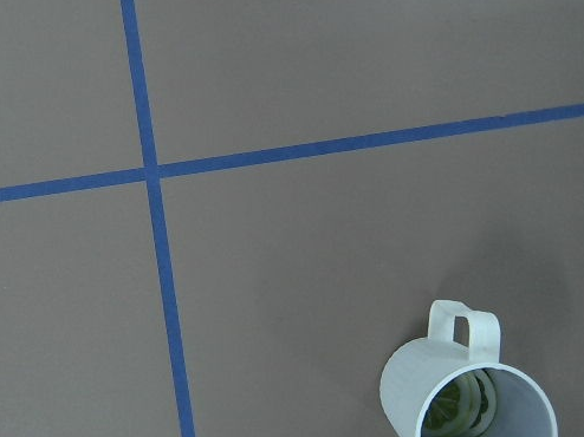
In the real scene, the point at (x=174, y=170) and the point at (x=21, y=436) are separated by 0.218 m, point to point.
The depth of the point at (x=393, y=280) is 0.411 m.
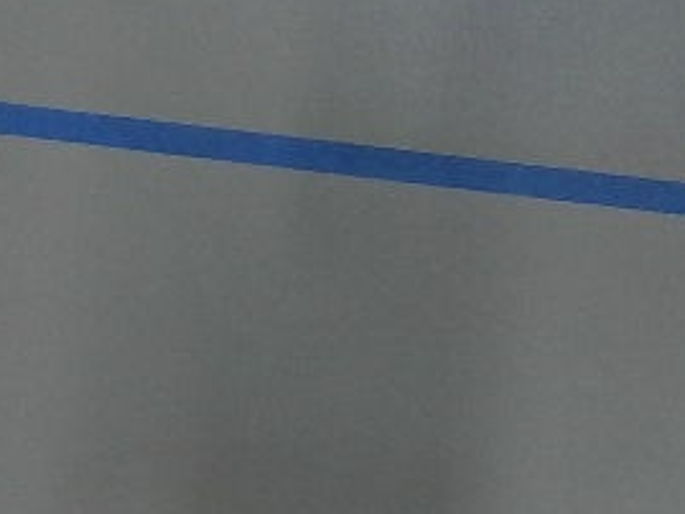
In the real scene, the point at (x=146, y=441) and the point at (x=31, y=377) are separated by 0.041 m, point to point.
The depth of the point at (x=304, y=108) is 0.369 m.
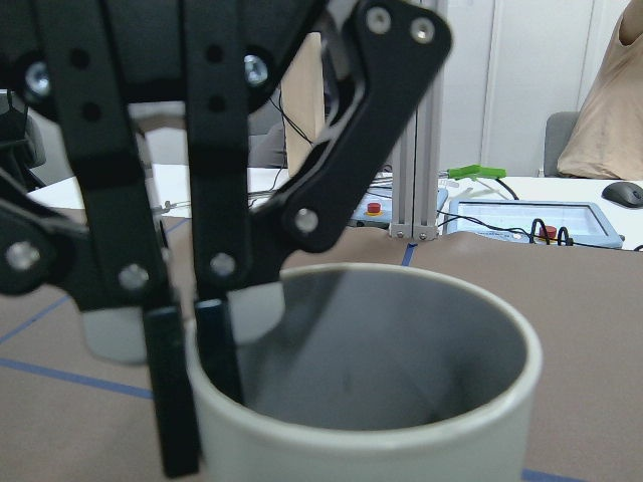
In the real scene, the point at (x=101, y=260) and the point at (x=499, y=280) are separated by 0.539 m, point to point.
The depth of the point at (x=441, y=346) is 0.143 m.
